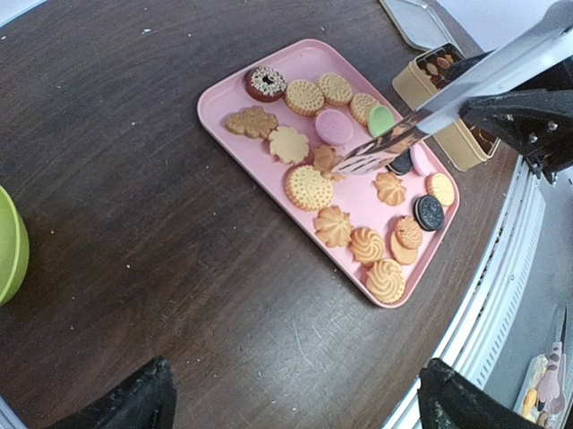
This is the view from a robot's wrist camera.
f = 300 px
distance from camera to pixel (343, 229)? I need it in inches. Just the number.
11.8
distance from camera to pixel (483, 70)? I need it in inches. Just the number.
5.5
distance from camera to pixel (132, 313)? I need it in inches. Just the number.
8.7
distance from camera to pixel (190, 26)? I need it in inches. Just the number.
12.2
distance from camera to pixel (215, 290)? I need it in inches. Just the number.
9.9
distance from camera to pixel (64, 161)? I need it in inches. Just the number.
8.9
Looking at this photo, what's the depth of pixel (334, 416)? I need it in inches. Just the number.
10.2
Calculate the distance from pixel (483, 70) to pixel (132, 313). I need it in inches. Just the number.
12.2
